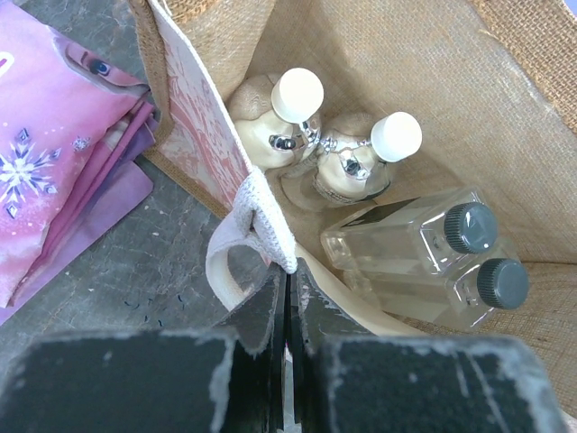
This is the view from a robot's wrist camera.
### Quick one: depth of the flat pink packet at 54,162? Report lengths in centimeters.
27.2 cm.

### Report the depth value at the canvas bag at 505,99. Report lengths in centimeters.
21.3 cm.

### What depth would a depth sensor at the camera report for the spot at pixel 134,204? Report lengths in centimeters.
32.5 cm.

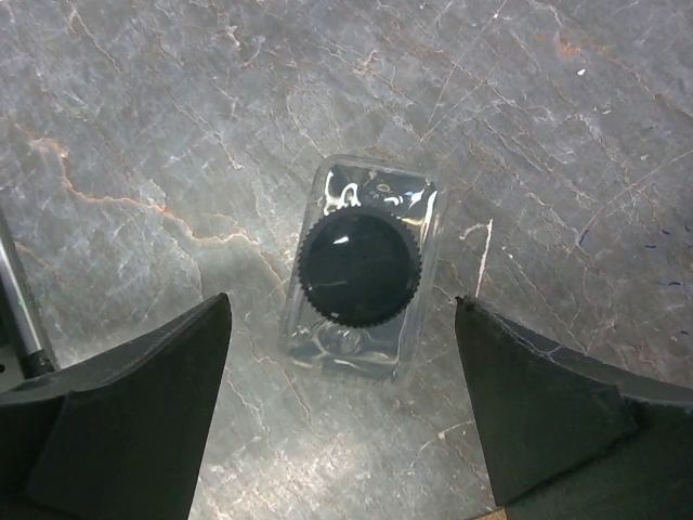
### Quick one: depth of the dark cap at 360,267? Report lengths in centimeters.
11.8 cm.

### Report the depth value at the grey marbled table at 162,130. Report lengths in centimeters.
32.4 cm.

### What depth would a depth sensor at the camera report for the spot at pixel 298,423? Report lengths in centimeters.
29.2 cm.

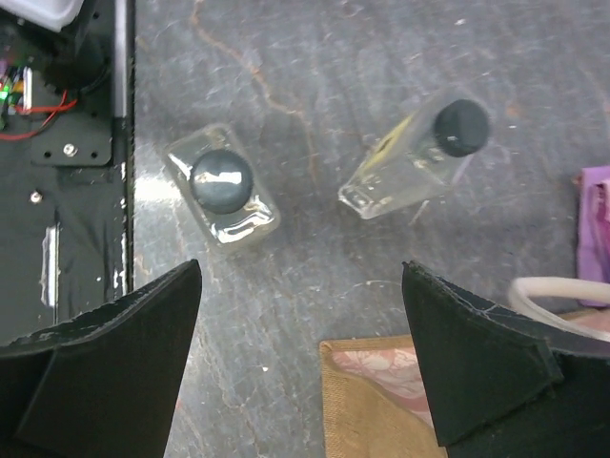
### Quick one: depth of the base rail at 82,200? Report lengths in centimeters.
35.3 cm.

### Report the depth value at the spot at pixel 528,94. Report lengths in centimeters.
46.5 cm.

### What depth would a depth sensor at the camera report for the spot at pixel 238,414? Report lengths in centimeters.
36.4 cm.

